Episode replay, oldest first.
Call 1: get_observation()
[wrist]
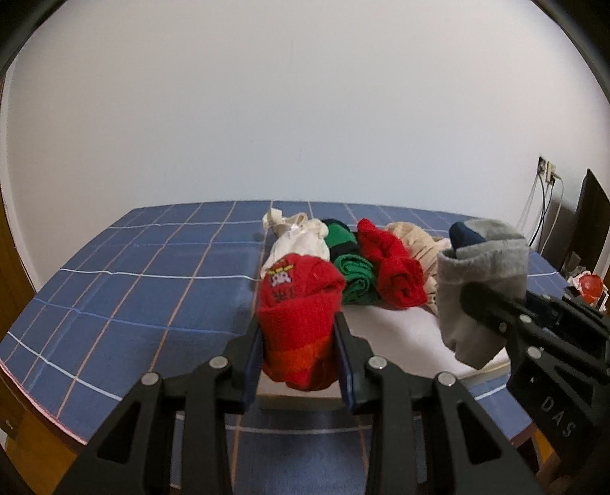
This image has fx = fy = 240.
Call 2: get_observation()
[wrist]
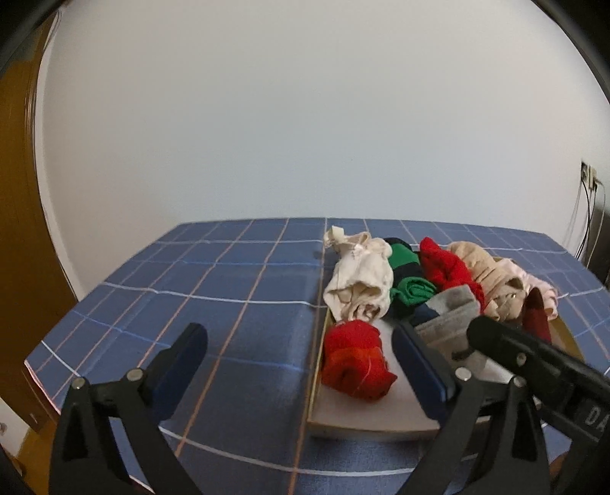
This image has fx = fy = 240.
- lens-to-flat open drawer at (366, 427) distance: 0.113 m
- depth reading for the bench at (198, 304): 0.240 m
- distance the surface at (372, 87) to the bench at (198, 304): 0.450 m
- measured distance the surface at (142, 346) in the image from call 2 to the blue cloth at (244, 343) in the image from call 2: 0.107 m
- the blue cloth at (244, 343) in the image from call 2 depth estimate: 0.191 m
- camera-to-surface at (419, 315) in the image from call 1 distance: 0.203 m
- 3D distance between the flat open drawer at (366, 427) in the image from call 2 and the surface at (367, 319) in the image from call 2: 0.087 m
